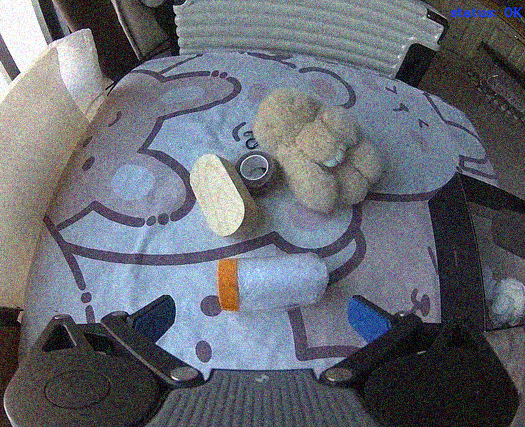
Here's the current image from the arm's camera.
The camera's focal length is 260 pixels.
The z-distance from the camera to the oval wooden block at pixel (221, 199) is 0.241 m.
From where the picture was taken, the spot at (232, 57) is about 0.398 m away.
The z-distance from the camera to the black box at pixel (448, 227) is 0.244 m.
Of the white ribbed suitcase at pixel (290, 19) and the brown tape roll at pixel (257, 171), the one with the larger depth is the white ribbed suitcase.
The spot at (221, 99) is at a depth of 0.353 m.
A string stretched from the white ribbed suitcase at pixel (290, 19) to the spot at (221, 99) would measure 0.188 m.
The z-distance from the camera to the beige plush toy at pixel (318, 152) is 0.237 m.
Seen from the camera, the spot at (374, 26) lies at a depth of 0.331 m.
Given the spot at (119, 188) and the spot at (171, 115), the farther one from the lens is the spot at (171, 115).
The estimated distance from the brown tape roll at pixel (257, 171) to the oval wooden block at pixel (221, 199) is 0.051 m.
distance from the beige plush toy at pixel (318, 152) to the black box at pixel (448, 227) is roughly 0.173 m
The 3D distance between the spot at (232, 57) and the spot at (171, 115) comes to 0.165 m.
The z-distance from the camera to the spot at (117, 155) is 0.303 m.
